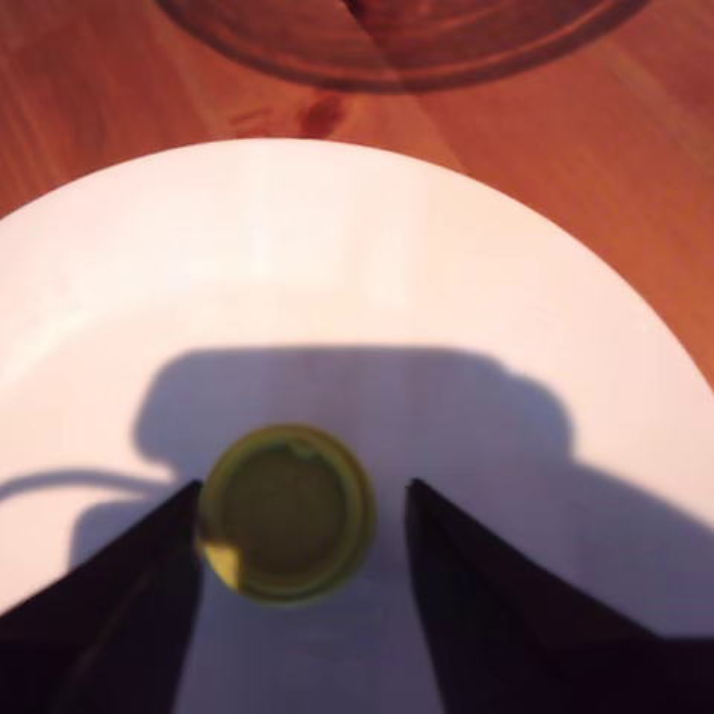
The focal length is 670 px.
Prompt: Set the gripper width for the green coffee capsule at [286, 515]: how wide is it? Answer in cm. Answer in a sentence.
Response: From the image, the width of the green coffee capsule at [286, 515] is estimated at 3.0 centimetres.

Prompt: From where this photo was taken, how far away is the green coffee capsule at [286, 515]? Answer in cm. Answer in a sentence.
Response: The green coffee capsule at [286, 515] appears at a camera distance of 11.6 centimetres.

